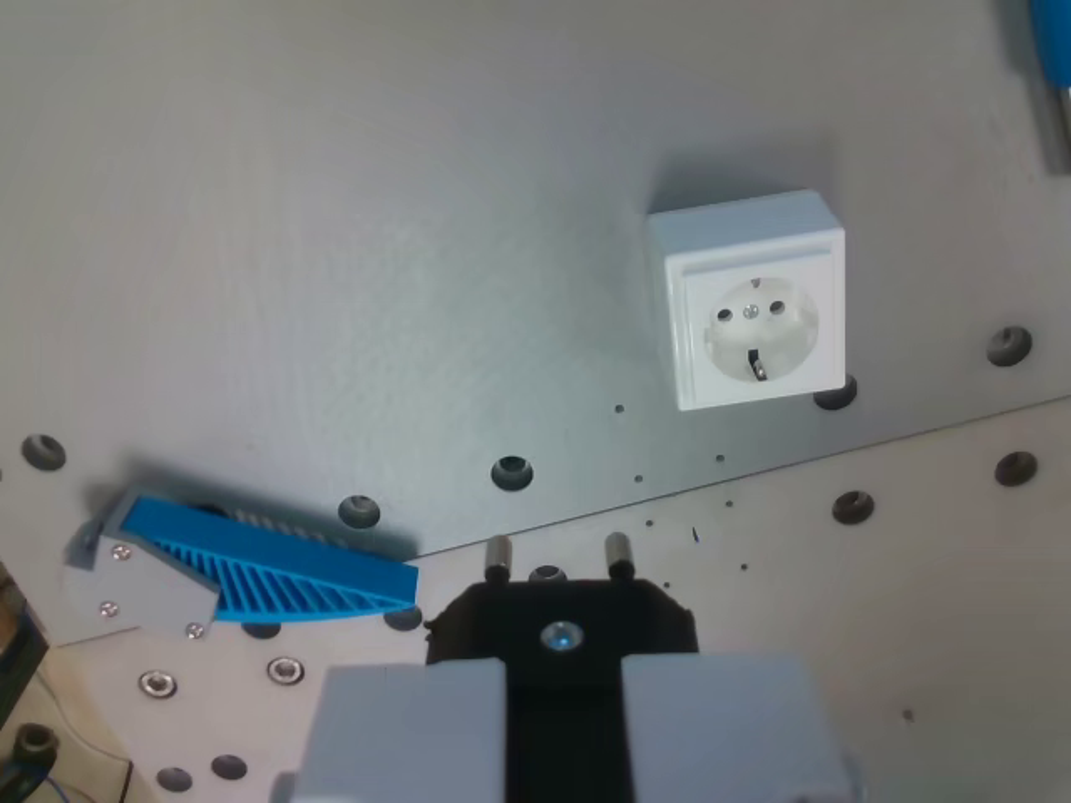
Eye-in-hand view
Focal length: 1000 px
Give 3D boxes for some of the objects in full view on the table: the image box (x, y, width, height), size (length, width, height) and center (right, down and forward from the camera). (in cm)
white power socket: [649, 191, 196, 219]; [6.4, 6.3, 4.9]; [7.7, -3.9, 37.5] cm
blue ribbed plastic part: [120, 495, 298, 129]; [12.0, 3.4, 3.5]; [-11.3, 7.1, 43.3] cm

